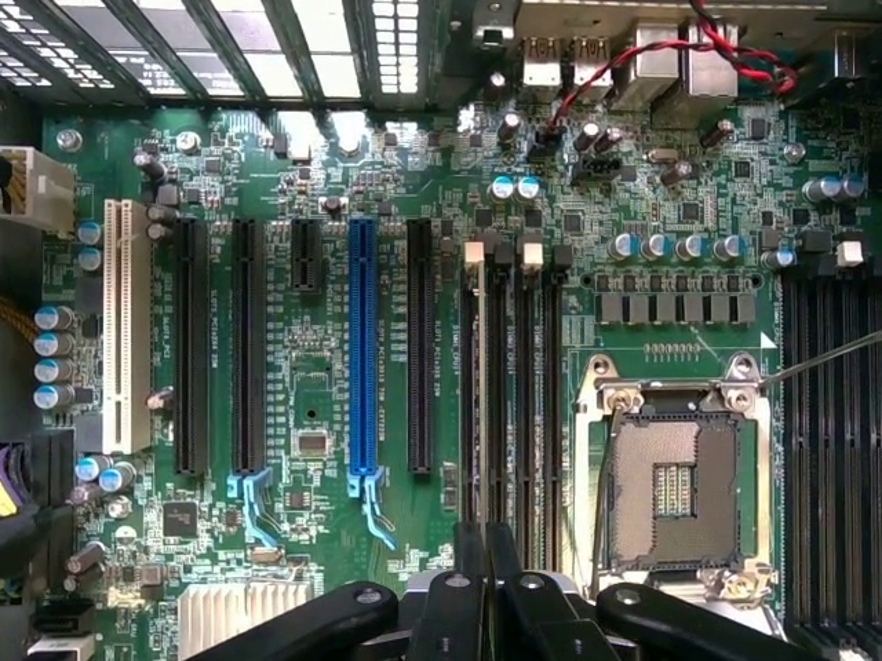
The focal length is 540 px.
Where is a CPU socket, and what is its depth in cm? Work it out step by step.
Position in the image: (674, 481)
Endpoints: (571, 476), (771, 476)
Size in pixels = 771 - 571 = 200 px
Physical size ≈ 7.9 cm
Distance = focal length · physical size / size in pixels = 540 · 7.9 / 200 = 21.3 cm
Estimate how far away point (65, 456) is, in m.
0.188
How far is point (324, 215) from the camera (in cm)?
20.0
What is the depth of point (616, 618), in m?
0.092
